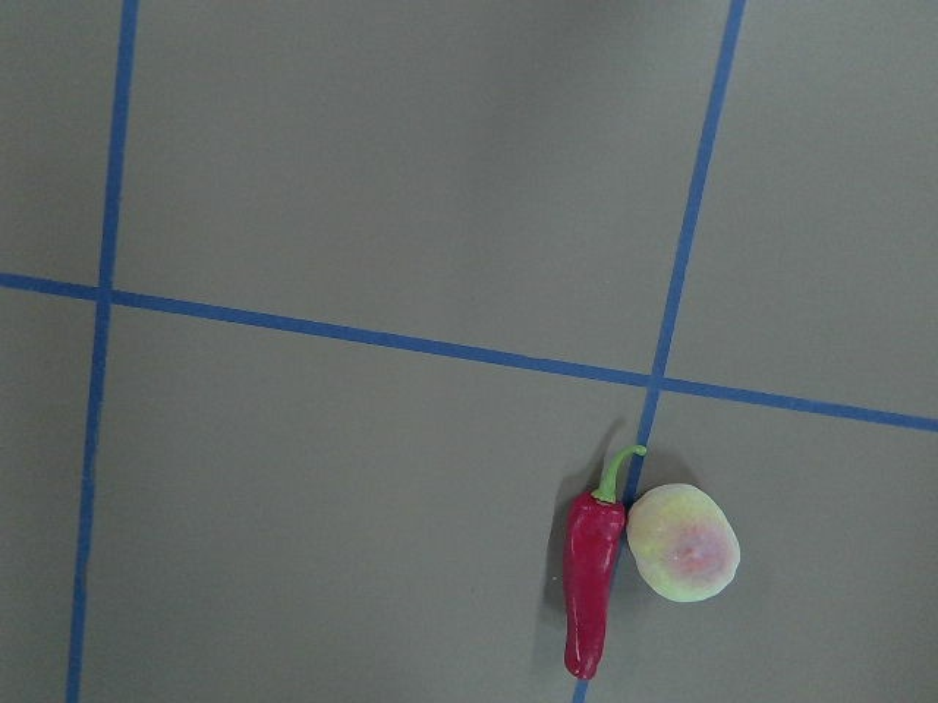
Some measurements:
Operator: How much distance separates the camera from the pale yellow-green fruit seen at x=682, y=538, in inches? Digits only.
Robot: 18.4
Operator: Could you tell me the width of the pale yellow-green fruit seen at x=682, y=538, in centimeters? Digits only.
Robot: 6.9
